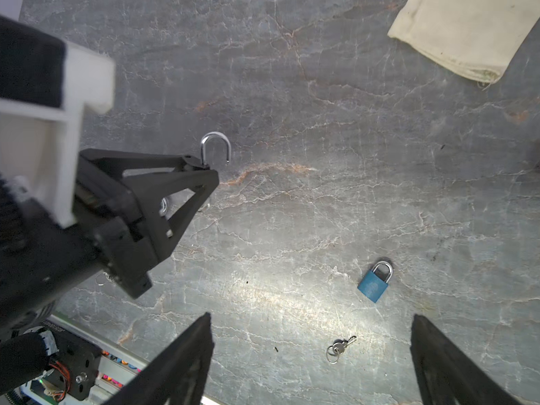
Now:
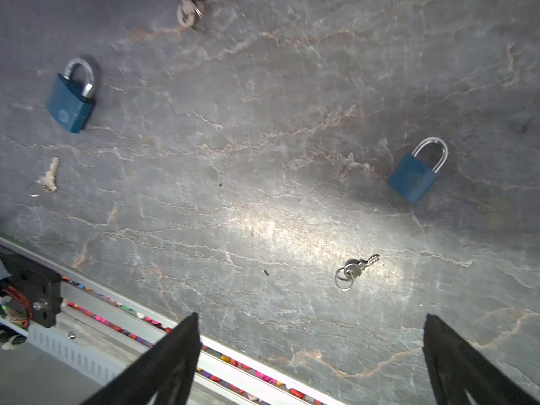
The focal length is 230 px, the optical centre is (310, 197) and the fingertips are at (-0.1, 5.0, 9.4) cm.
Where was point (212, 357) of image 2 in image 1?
out of view
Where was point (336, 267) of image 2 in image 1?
[327, 345]
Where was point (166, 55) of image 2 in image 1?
[218, 197]
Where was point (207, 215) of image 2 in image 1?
[235, 304]
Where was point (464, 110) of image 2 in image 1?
[400, 245]
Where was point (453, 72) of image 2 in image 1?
[392, 223]
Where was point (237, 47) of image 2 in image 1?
[265, 197]
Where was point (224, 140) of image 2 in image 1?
[252, 252]
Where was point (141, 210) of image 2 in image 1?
[185, 298]
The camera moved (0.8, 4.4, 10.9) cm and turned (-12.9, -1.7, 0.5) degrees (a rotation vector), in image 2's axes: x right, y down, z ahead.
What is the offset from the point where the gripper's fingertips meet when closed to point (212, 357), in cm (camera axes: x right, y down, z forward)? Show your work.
Match in image 1: out of view, so can't triangulate
Depth by eye ≈ 24.1 cm
Right of the camera ≈ -10.3 cm
Down from the camera ≈ 15.8 cm
Offset = (right, down, depth) - fingertips = (-10.3, 15.8, 24.1) - (-0.1, 5.0, 9.4) = (-10.2, 10.8, 14.7) cm
If I closed now, would that point be between the fingertips? no
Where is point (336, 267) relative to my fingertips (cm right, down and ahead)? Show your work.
Match in image 1: (327, 345)
Lens distortion: small, but non-square pixels can throw off triangulation
Depth by eye ≈ 18.9 cm
Right of the camera ≈ 2.1 cm
Down from the camera ≈ 5.4 cm
Offset = (right, down, depth) - fingertips = (2.1, 5.4, 18.9) - (-0.1, 5.0, 9.4) = (2.2, 0.4, 9.5) cm
If I closed now, would that point be between the fingertips? no
